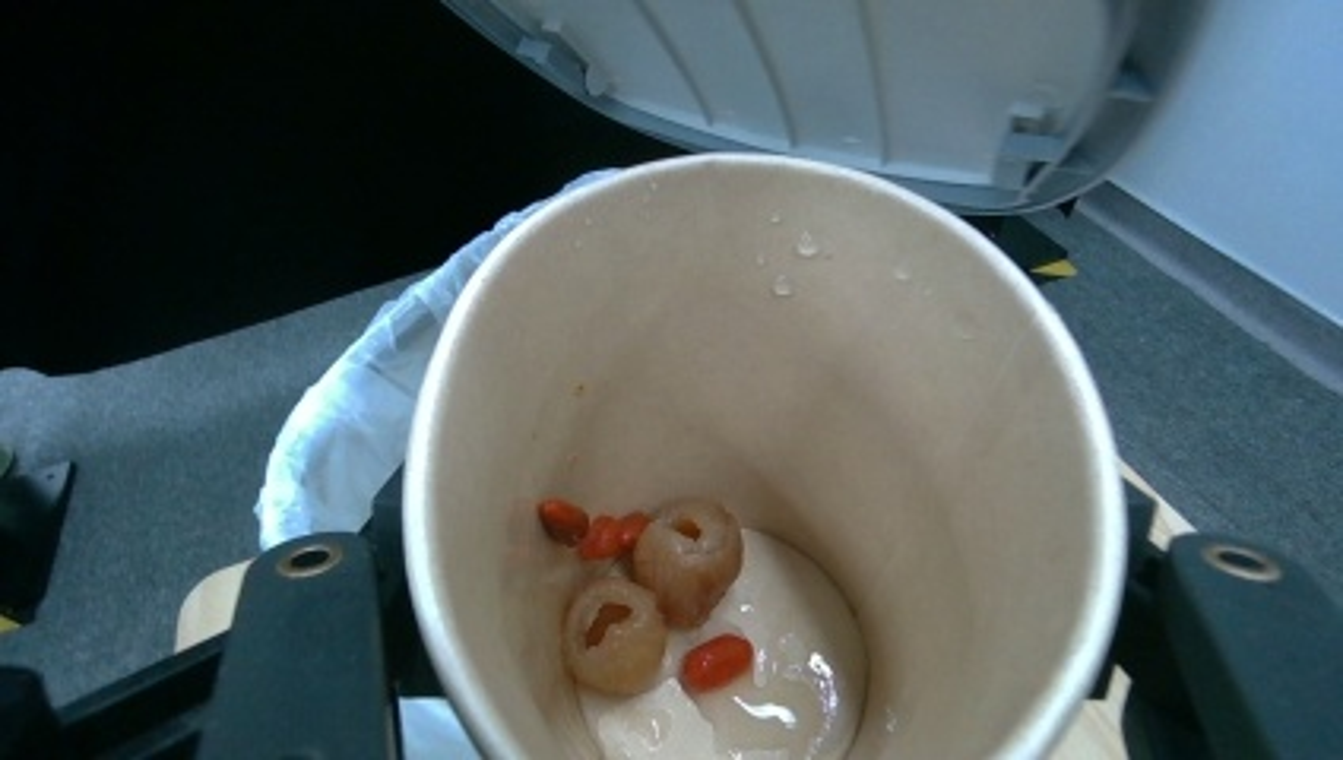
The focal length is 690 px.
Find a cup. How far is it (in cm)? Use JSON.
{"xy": [761, 460], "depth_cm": 16.4}
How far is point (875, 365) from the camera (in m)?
0.119
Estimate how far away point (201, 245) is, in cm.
113.9
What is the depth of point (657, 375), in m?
0.141
